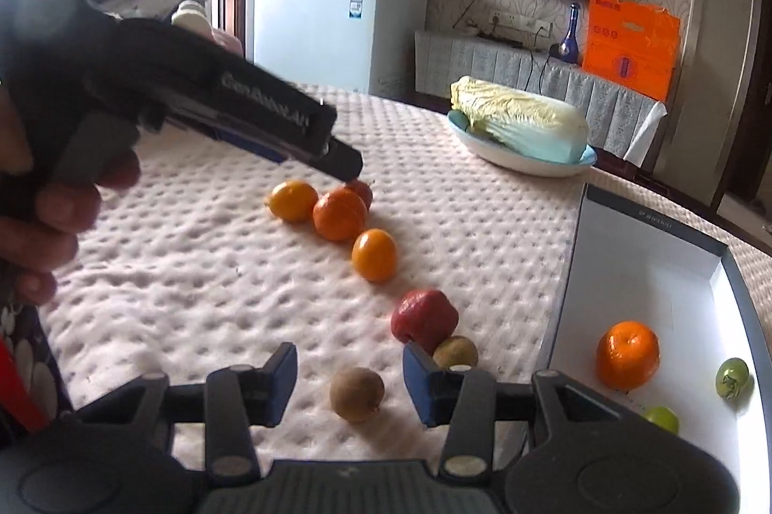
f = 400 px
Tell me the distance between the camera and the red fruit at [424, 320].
20 cm
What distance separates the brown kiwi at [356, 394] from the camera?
17 cm
